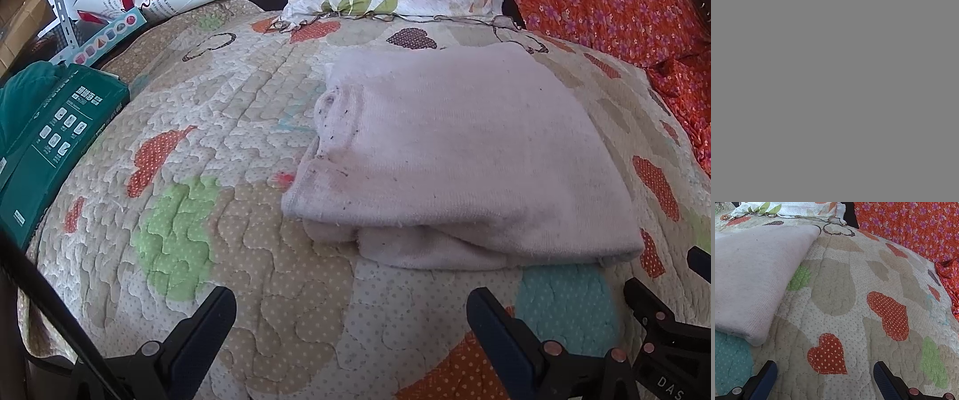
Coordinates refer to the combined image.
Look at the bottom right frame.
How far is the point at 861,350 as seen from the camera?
5.88 inches

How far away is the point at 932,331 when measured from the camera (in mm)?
228

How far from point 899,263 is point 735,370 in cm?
43.0

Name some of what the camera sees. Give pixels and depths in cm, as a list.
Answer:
- garment [737,277]: 11.5 cm

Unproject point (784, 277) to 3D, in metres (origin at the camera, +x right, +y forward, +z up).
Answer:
(-0.053, 0.135, 0.025)

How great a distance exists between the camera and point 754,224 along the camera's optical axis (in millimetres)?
331

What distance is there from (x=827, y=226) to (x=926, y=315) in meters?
0.375

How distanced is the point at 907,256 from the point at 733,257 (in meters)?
0.508

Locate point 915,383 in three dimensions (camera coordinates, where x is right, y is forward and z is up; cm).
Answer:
(10.5, 13.6, -10.1)

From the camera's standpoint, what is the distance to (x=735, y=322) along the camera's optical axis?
0.088 m

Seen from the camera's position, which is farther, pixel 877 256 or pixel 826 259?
pixel 877 256

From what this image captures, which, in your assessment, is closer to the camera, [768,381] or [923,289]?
[768,381]

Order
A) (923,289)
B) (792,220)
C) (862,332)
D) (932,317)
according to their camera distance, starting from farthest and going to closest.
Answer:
(792,220)
(923,289)
(932,317)
(862,332)

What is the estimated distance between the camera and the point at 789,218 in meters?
0.393

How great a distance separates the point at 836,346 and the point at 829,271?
5.23 inches

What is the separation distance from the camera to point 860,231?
0.450 meters

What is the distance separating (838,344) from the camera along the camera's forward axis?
0.145 m

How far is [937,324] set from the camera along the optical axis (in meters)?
0.256
